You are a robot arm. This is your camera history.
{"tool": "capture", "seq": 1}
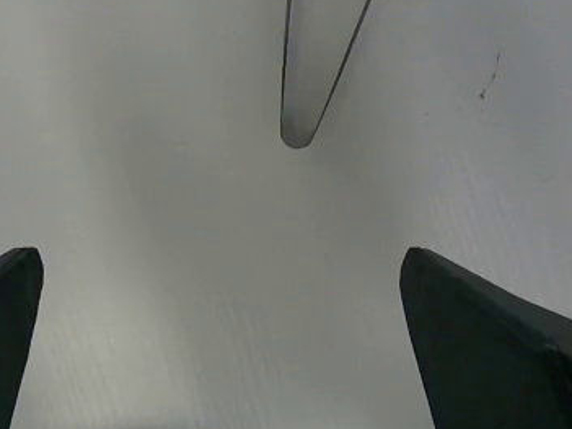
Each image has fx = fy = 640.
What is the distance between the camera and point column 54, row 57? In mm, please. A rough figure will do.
The depth is 312 mm.
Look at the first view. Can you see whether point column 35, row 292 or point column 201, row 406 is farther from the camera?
The more distant is point column 201, row 406.
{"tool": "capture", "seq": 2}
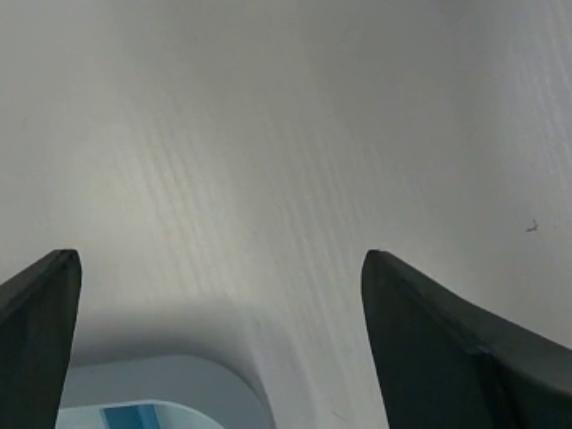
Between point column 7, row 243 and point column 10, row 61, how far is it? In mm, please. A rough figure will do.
They're about 84 mm apart.
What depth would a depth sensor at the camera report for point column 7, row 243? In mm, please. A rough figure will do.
Around 283 mm.
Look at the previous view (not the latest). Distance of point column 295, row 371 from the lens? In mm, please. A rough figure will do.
Depth: 315 mm.
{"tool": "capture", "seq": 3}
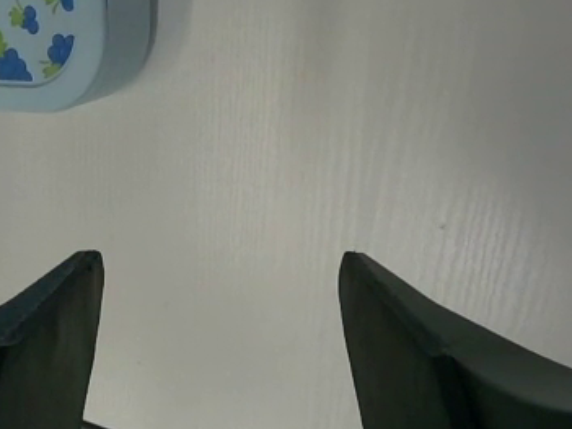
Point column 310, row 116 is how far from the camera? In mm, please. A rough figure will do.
It's 287 mm away.
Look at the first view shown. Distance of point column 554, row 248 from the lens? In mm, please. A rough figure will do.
Roughly 311 mm from the viewpoint.
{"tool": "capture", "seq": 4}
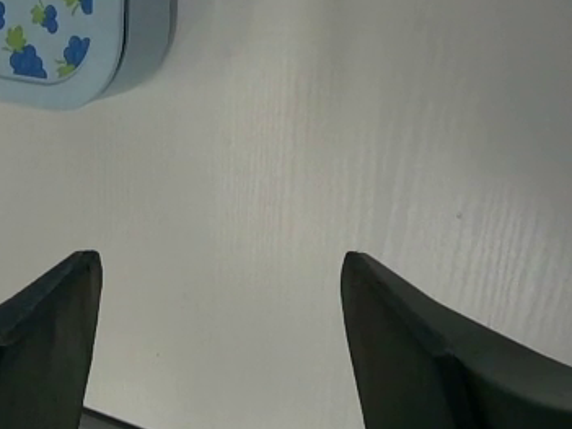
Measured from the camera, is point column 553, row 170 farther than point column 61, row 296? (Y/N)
Y
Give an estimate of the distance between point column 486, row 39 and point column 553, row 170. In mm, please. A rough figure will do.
Straight line: 59 mm.
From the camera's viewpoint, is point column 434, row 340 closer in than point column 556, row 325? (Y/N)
Y
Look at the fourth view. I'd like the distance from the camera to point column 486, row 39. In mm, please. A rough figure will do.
About 260 mm.
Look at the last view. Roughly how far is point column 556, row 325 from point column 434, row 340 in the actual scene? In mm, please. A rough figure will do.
215 mm
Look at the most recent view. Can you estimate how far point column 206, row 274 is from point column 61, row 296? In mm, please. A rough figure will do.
It comes to 229 mm.
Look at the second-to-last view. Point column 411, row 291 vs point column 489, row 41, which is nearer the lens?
Point column 411, row 291 is nearer.
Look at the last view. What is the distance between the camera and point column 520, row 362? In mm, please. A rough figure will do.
87 mm.
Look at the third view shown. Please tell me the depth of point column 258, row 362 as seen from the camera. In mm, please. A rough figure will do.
The camera is 338 mm from point column 258, row 362.
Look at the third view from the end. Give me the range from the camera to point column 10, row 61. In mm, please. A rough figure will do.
254 mm, roughly.
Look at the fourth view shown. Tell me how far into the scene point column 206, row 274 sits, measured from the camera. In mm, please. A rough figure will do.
Approximately 341 mm.
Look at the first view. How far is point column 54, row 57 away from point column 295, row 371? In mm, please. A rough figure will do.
Approximately 197 mm.
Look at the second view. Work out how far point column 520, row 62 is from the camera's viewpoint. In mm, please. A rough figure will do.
Roughly 230 mm from the viewpoint.
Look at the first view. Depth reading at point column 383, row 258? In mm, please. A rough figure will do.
Point column 383, row 258 sits about 312 mm away.
